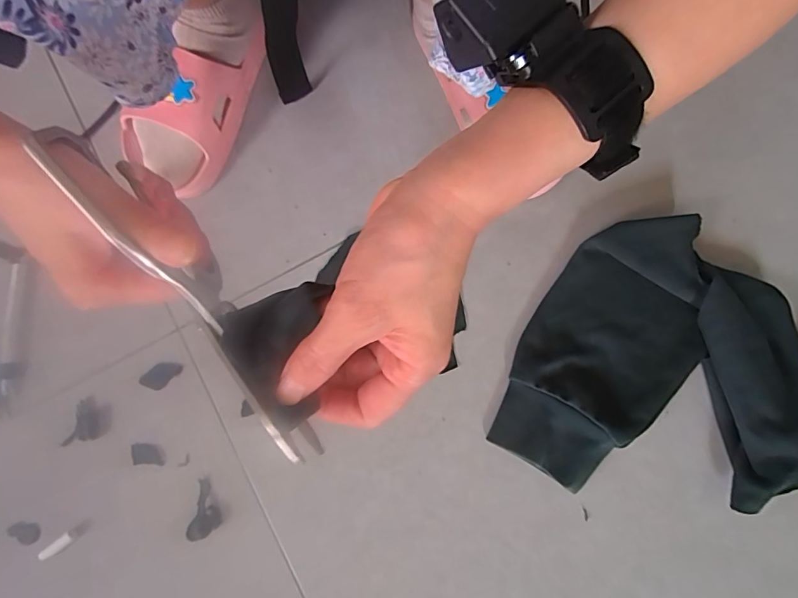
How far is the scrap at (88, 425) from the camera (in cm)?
40.3
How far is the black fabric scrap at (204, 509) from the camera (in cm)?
39.0
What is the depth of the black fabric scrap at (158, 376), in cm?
41.1
